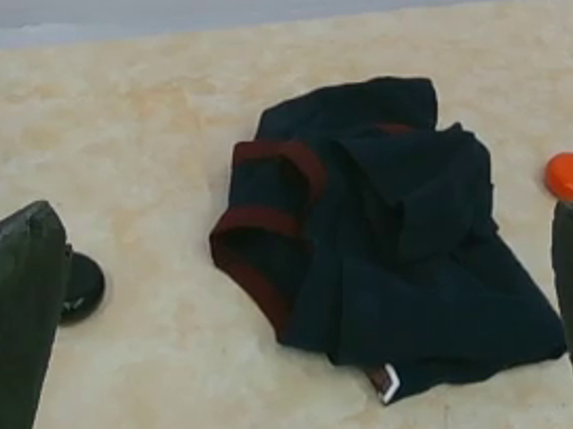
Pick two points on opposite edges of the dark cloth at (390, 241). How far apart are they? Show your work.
Actual span ≈ 17.4 cm
Edges: (254, 300), (491, 199)
Apparent span = √((491 - 254)² + (300 - 199)²) = 258 px
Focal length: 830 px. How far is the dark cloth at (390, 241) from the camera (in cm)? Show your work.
Distance from the camera = focal length × actual span / apparent span = 830 × 17.4 / 258 = 56.0 cm
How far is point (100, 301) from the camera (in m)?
0.499
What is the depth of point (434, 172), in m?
0.531
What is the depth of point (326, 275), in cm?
49.1
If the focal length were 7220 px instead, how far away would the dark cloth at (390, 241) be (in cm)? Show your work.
Distance from the camera = focal length × actual span / apparent span = 7220 × 17.4 / 258 = 486.9 cm
